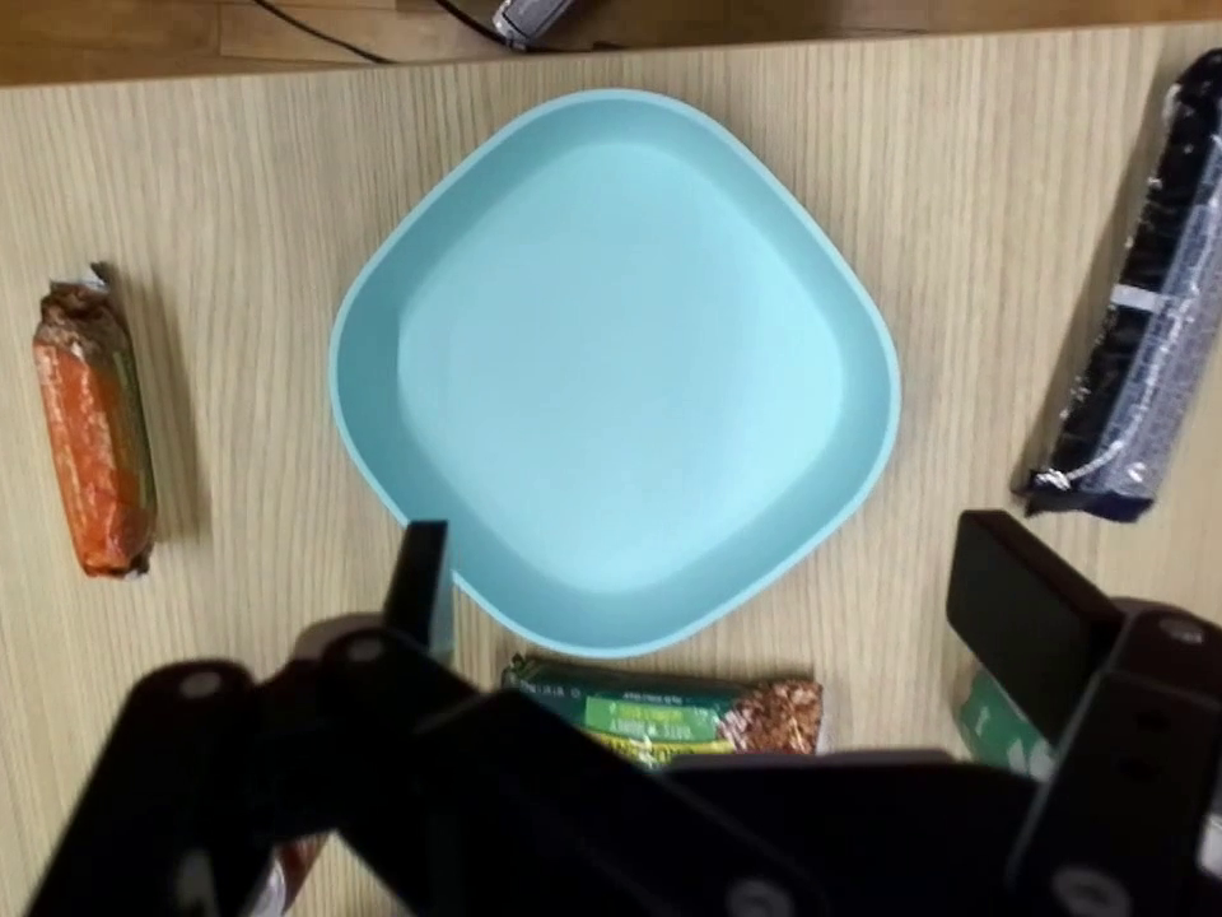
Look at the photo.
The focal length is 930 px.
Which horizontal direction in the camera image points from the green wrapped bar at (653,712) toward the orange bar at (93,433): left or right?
left
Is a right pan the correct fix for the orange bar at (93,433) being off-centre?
no
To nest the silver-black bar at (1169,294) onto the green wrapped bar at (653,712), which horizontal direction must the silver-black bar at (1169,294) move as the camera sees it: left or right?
left
